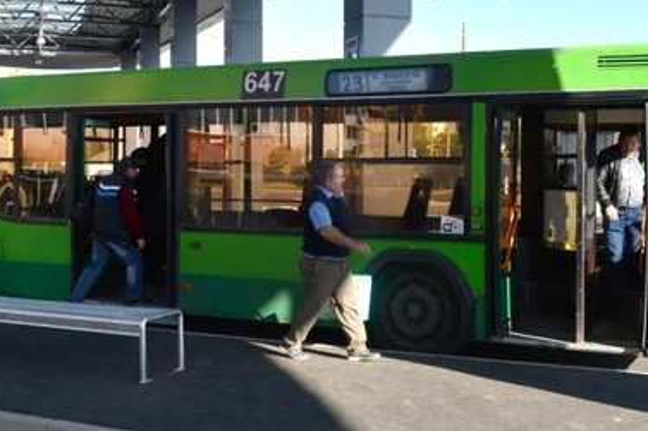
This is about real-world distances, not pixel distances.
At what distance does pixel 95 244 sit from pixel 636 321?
569 centimetres

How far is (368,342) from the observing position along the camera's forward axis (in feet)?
28.5

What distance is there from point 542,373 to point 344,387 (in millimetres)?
1863

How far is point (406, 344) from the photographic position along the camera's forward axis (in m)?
8.39

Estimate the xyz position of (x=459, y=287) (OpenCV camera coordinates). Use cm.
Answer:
(127, 67, 796)

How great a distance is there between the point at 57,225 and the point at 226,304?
234 centimetres

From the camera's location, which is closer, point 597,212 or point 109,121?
point 597,212

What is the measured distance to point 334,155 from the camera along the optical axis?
847 centimetres

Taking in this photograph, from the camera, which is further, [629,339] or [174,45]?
[174,45]

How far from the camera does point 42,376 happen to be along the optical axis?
295 inches

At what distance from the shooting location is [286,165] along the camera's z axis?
28.5ft

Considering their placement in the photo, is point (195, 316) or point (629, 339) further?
point (195, 316)

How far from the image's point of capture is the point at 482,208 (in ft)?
25.7

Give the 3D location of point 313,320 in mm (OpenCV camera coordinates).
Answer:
(-91, 959, 7867)

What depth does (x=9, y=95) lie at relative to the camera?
1034 centimetres

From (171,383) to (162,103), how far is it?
11.1 feet

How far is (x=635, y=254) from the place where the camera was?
310 inches

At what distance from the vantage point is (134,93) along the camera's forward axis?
31.1ft

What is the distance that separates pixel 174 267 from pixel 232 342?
110 centimetres

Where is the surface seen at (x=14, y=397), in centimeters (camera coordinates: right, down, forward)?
(-241, 141, 679)

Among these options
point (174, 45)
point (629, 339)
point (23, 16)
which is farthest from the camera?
point (23, 16)

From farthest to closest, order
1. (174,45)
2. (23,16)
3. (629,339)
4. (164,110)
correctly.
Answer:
(23,16) → (174,45) → (164,110) → (629,339)

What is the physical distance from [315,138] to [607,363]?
3.56 meters
